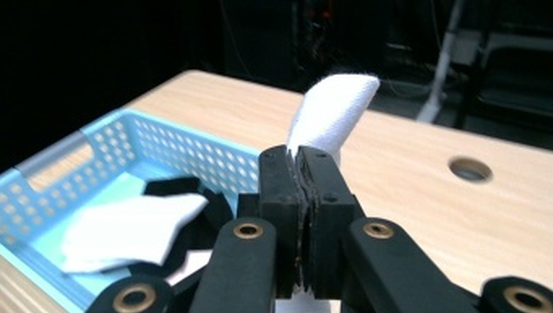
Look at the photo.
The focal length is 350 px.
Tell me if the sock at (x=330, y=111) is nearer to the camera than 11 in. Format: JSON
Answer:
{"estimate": true}
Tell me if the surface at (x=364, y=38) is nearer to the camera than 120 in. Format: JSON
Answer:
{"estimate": true}
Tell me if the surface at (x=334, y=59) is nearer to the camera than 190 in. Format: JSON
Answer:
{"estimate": true}
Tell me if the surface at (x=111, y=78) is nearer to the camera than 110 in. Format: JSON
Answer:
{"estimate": true}
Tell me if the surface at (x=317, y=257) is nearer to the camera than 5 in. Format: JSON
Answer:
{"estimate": true}
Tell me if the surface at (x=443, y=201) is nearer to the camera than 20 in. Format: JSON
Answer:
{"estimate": true}
